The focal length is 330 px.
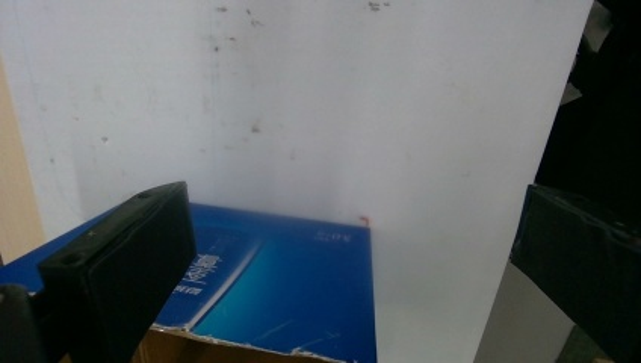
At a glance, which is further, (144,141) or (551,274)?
(144,141)

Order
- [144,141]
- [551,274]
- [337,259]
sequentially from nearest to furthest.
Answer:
[551,274] → [337,259] → [144,141]

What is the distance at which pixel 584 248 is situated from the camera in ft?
0.231

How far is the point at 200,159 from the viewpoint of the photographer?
0.318 metres

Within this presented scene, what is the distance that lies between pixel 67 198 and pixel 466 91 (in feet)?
1.354

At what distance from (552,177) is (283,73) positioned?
0.375m

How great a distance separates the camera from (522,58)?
26.0cm

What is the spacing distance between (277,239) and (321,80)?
14.2 centimetres

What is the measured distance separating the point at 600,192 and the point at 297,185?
1.241ft

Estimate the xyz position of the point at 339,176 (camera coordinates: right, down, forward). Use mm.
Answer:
(17, -5, 309)

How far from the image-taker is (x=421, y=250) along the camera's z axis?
32.6cm

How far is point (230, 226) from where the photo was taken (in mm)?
298

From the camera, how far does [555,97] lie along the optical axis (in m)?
0.268

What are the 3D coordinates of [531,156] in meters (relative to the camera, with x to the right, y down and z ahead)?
(0.184, -0.022, 0.285)

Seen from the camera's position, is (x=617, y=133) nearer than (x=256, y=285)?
No

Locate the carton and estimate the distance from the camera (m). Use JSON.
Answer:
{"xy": [295, 288], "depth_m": 0.226}

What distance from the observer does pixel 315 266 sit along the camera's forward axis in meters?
0.253

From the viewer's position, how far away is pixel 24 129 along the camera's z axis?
1.074 feet
